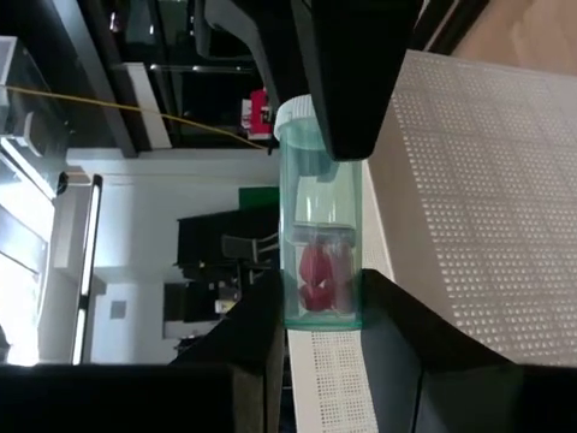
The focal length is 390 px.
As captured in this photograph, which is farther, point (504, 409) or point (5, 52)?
point (5, 52)

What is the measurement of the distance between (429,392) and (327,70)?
6.2 centimetres

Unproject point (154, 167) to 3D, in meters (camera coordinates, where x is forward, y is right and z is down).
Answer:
(3.741, -1.305, -0.473)

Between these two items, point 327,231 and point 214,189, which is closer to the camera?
point 327,231

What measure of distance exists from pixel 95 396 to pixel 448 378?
47 mm

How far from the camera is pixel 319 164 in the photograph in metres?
0.096

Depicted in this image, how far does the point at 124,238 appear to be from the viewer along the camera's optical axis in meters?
3.752

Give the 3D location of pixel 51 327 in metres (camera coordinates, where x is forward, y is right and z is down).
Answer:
(3.289, -2.071, 0.968)

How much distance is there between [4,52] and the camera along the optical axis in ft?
8.892

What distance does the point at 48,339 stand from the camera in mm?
3258

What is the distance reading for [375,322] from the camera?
0.278ft

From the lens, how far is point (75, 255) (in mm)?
3465

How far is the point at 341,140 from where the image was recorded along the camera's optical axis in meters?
0.091

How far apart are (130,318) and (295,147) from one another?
4066 mm

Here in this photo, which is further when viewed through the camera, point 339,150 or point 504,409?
point 339,150

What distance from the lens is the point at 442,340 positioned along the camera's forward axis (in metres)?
0.068

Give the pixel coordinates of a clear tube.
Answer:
[319, 247]

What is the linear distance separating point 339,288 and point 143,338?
405.8 cm
